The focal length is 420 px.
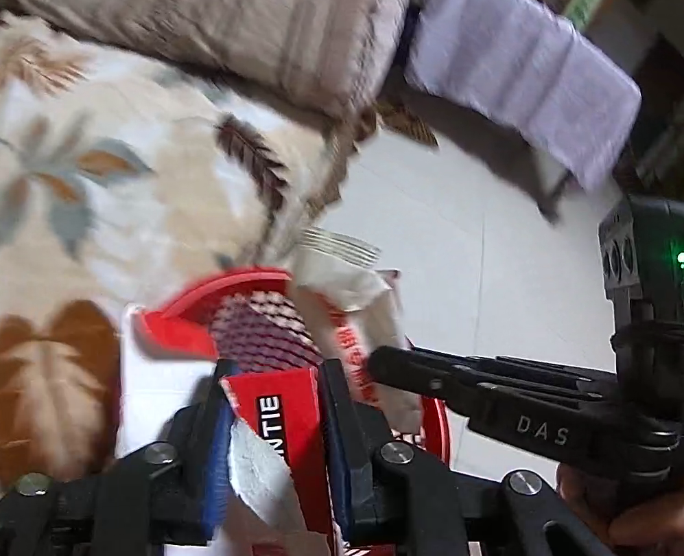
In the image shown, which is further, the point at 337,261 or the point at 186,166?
the point at 186,166

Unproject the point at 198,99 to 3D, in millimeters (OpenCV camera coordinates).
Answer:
(-144, -185, 390)

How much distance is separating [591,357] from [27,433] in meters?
1.532

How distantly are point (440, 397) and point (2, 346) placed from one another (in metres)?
0.227

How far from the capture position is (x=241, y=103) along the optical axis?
1.387ft

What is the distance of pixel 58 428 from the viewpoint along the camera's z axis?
178 mm

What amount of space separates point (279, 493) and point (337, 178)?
22.00 inches

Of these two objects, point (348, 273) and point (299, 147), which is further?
point (299, 147)

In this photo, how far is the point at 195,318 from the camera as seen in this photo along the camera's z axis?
257 millimetres

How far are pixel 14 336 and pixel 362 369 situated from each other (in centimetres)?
19.4

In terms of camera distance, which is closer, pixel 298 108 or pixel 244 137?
pixel 244 137

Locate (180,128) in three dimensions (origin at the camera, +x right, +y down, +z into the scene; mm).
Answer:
(-147, -140, 353)

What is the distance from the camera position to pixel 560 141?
1.618 m

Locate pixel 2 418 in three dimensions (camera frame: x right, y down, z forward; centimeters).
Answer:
(-17.2, 7.6, 15.7)

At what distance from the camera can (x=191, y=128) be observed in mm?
360

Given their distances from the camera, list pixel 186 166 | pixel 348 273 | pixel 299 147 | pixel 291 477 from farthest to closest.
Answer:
pixel 299 147 > pixel 186 166 > pixel 348 273 > pixel 291 477

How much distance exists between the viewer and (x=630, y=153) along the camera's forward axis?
2897 millimetres

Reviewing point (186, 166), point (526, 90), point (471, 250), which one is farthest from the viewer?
point (526, 90)

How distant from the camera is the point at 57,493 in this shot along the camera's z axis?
0.061 m

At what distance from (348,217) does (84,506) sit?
3.534 feet

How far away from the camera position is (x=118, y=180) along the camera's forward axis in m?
0.285

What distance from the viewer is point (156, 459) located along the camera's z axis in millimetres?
74

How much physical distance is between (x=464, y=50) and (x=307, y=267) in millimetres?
1674
